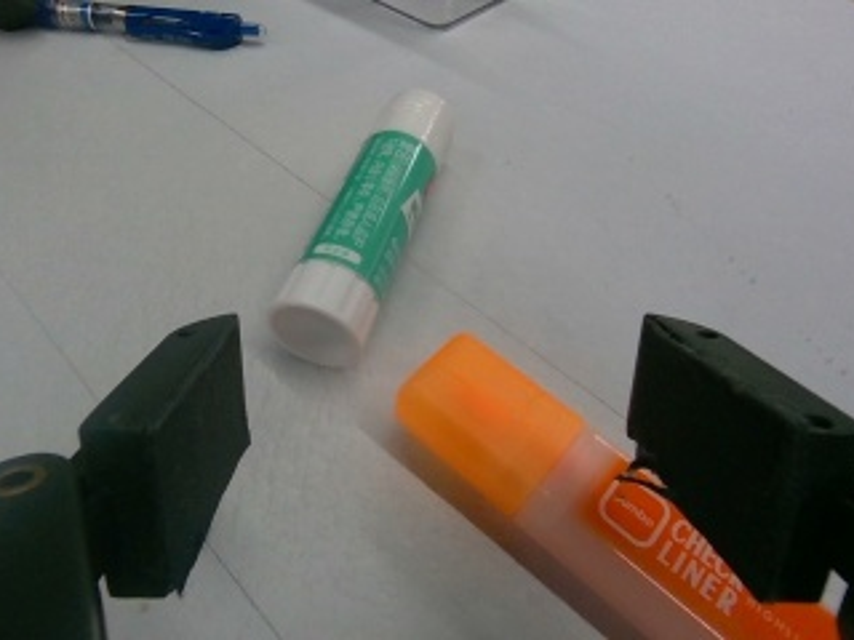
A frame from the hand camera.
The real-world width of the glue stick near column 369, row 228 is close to 0.023 metres.
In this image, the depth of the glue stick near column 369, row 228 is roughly 0.151 metres.
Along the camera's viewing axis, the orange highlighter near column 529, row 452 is 0.121 metres out.
